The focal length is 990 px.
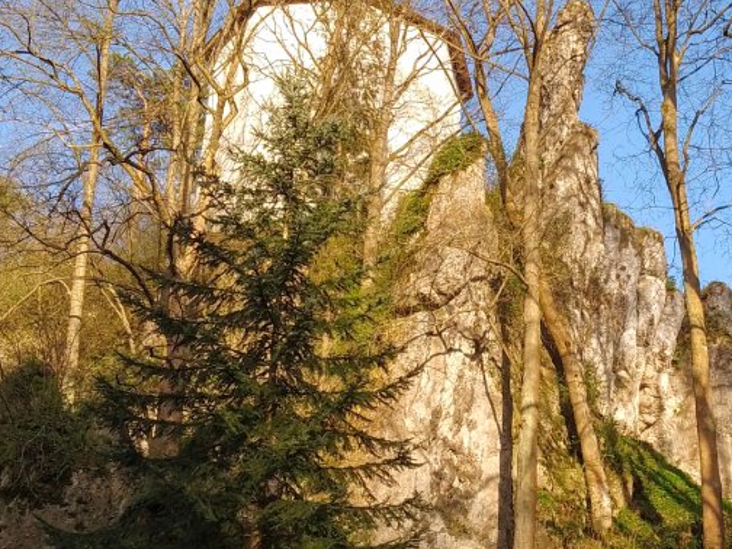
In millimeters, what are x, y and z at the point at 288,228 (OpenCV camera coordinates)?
(-899, -542, 12306)

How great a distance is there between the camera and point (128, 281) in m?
22.7

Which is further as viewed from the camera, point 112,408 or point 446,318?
point 446,318

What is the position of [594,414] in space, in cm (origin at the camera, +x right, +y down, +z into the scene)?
(498, 306, 2108)

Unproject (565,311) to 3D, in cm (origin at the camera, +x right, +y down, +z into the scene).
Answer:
(439, 81, 2138)

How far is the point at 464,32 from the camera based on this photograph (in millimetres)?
19223

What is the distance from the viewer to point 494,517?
17.2 meters

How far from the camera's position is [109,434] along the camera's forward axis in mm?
16303

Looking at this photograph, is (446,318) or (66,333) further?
(66,333)

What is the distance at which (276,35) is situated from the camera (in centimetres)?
2145

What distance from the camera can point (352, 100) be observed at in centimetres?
2105

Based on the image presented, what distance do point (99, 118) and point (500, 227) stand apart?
7154mm

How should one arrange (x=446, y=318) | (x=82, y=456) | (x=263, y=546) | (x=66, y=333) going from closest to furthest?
(x=263, y=546) < (x=82, y=456) < (x=446, y=318) < (x=66, y=333)

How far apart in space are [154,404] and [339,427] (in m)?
2.13

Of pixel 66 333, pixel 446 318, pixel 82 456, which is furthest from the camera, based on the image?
pixel 66 333

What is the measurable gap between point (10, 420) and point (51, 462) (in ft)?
4.27

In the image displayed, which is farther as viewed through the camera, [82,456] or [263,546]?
[82,456]

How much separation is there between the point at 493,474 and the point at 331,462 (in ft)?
11.9

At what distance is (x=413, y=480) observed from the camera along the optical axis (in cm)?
1698

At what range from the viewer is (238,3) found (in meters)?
18.7

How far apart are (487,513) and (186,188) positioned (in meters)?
7.50

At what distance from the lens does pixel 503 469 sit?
18.0 metres

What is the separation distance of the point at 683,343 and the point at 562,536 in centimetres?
881
